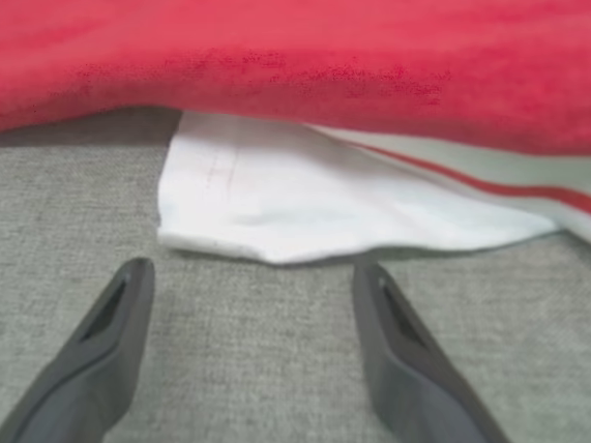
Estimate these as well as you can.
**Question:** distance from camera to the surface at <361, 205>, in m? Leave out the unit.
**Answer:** 0.111

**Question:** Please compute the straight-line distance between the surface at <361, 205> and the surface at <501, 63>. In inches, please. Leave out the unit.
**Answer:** 1.5

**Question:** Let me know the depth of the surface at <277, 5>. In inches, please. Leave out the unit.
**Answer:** 5.7

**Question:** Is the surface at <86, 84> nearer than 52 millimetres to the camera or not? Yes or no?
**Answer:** no

